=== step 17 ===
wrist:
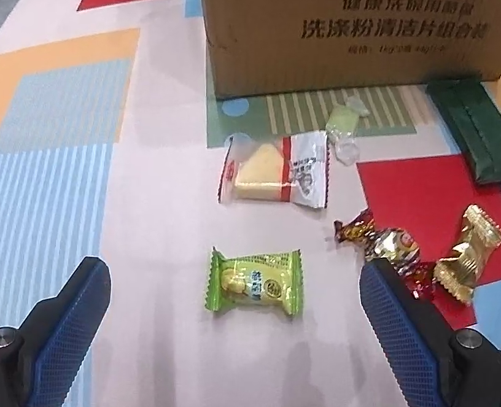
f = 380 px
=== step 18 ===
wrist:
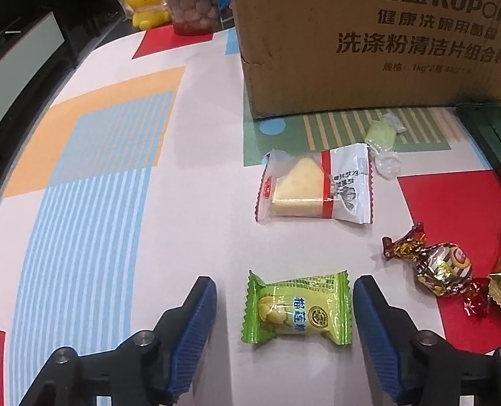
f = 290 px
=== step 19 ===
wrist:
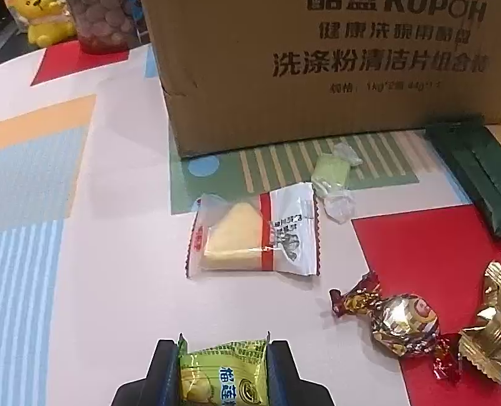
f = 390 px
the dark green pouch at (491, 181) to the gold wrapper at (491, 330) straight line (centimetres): 9.7
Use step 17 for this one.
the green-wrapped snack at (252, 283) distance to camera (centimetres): 16.6
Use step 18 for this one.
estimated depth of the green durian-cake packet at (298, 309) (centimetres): 10.6
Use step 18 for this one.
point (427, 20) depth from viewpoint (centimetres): 11.8
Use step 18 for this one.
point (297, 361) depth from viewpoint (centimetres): 10.7
